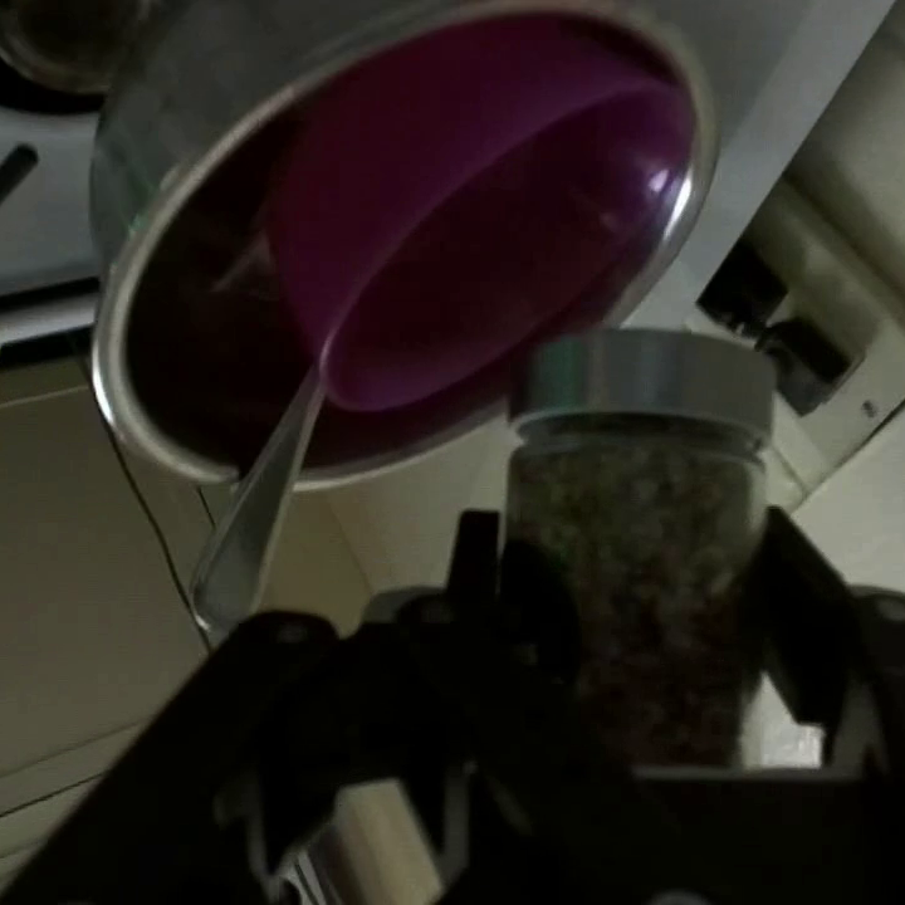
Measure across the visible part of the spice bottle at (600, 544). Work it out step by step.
Physical size ≈ 3.8 cm
Edge pixels: (509, 539), (752, 554)
Apparent size = √((752 − 509)² + (554 − 539)²) = 243 px
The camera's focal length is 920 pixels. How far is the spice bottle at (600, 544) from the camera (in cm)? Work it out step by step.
Depth = focal length × physical size / apparent size = 920 × 3.8 / 243 = 14.4 cm
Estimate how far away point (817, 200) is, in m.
0.387
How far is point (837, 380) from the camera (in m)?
0.387
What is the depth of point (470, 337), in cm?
29.0
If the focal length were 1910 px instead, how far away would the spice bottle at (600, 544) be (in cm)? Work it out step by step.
Depth = focal length × physical size / apparent size = 1910 × 3.8 / 243 = 29.9 cm
